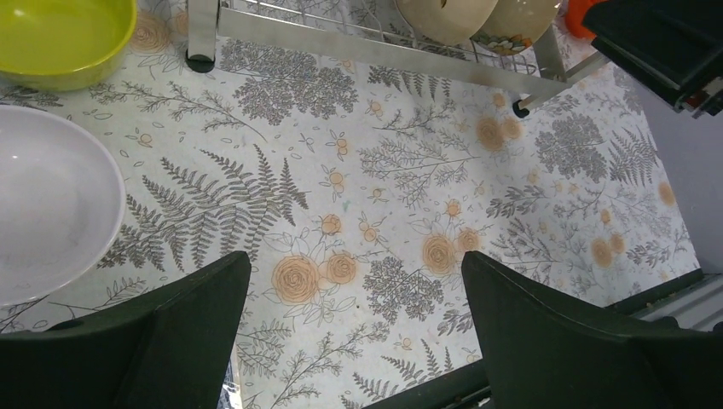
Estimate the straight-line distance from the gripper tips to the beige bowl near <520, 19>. 12.2 in.
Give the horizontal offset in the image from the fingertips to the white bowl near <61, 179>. Left: 7.9 in.
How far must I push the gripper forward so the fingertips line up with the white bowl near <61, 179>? 3.5 in.
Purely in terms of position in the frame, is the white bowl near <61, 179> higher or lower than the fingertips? Higher.
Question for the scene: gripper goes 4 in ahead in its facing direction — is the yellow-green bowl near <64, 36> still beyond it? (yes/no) Yes.
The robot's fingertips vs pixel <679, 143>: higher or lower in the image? Lower.
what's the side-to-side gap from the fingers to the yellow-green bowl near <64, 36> Left: 8.5 in.
